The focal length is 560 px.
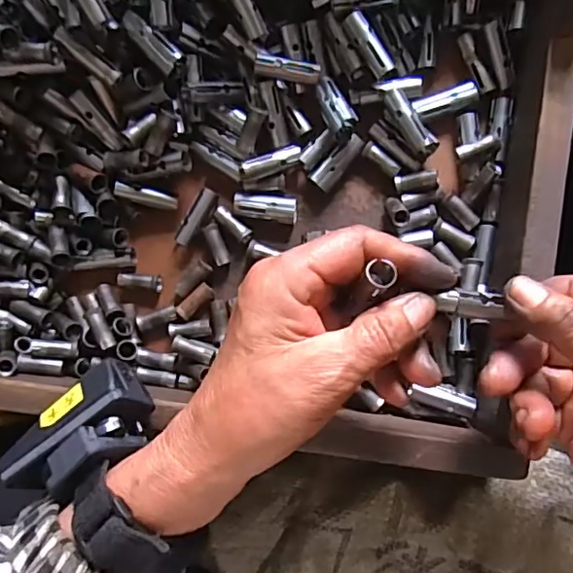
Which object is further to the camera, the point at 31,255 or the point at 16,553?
the point at 31,255

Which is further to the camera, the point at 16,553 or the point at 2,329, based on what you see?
the point at 2,329

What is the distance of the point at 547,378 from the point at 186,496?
165 millimetres

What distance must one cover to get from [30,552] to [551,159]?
0.298m

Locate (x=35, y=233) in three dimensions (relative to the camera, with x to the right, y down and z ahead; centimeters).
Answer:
(-14.9, -3.1, 34.0)

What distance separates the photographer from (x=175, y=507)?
224mm

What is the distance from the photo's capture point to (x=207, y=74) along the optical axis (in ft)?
1.097

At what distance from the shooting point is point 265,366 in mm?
214

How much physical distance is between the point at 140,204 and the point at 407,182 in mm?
157

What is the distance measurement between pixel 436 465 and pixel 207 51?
0.848 ft

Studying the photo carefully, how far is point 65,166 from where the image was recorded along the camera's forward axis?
332 mm

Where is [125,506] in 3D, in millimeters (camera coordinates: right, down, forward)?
(-65, 90, 226)

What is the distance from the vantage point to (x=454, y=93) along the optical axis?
0.322 m

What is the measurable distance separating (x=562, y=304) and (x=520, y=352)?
0.032 metres

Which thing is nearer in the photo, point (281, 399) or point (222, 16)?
point (281, 399)

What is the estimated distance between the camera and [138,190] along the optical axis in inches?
13.10

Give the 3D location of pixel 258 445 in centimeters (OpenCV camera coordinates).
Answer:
(-1.1, 6.1, 21.3)

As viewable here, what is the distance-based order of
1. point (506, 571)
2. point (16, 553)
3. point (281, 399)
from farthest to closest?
point (506, 571), point (16, 553), point (281, 399)

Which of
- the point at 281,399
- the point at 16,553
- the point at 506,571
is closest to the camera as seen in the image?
the point at 281,399

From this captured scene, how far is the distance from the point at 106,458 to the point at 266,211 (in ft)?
0.531

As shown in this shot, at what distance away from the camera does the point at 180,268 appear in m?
0.346

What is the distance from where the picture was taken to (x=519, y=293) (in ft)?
0.765

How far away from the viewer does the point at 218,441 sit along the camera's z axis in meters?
0.217
